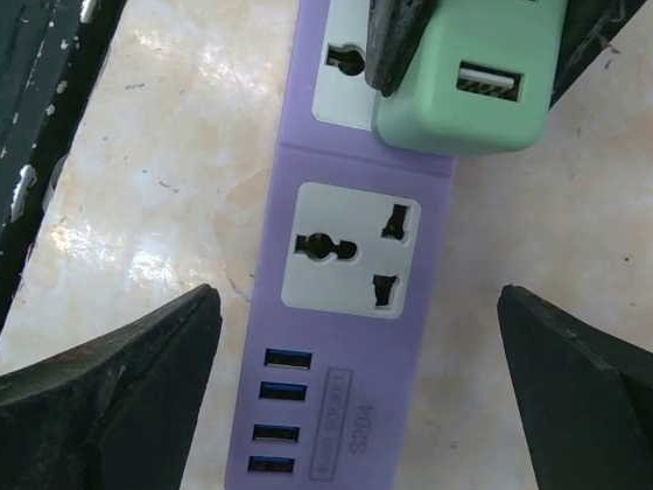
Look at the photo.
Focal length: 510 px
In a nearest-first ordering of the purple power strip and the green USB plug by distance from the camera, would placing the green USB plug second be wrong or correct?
wrong
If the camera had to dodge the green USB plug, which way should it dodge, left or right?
left
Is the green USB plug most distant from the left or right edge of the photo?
left
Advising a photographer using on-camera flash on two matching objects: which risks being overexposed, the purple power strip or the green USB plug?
the green USB plug
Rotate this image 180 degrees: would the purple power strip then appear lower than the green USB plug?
no
